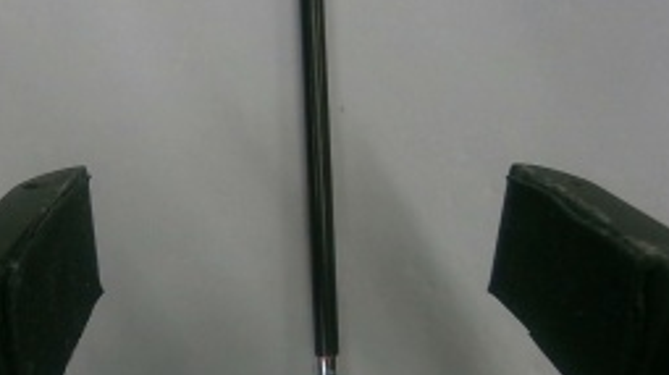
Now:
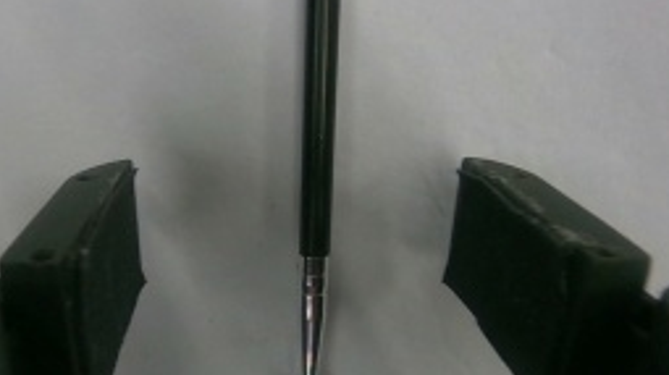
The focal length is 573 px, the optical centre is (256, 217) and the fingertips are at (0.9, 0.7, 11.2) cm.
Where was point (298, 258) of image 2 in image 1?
[312, 358]
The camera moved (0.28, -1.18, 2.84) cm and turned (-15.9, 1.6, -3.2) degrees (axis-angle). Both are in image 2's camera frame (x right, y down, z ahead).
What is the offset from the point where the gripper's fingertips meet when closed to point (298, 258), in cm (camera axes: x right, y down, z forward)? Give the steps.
Match in image 1: (312, 358)
Lens distortion: small
Without the rotation = (312, 358) rotated by (15.9, -1.6, 3.2) degrees = (291, 199)
Shift in y = 199 − 258 = -59 px
Pixels from centre = 199 − 217 = -18 px
Depth = (focal length × move down − pixels from centre × move ahead) / shift = (573 × (-1.18) − (-18) × 2.84) / (-59) = (-676.14 − (-51.12)) / (-59) = -625.02 / (-59) = 10.6 cm
Right of the camera = (x − centre x) × depth / focal length = (298 − 256) × 10.6 / 573 = 0.8 cm
Down from the camera = (y − centre y) × depth / focal length = (258 − 217) × 10.6 / 573 = 0.8 cm
Offset = (right, down, depth) − fingertips = (0.8, 0.8, 10.6) − (0.9, 0.7, 11.2) = (-0.1, 0.1, -0.6) cm
Would closing now pinch that exact spot? yes
